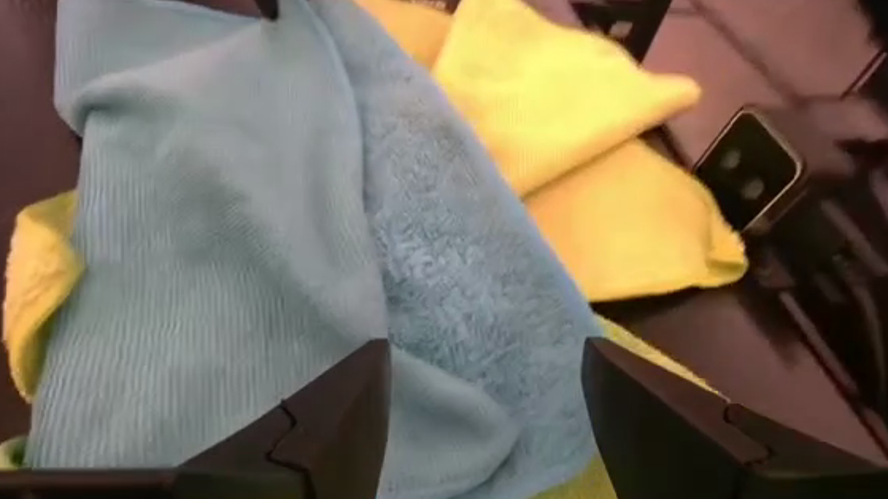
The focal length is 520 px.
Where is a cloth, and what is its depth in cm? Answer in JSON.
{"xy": [556, 97], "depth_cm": 26.6}
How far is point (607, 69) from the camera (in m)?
0.287
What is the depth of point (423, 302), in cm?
17.3
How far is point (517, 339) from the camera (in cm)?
16.8
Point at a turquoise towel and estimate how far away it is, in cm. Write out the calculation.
Location: (302, 223)
Endpoints: (75, 244), (569, 279)
Size in pixels = √((569 - 75)² + (279 - 244)²) = 495 px
True size ≈ 16.4 cm
Distance = focal length × true size / size in pixels = 520 × 16.4 / 495 = 17.2 cm
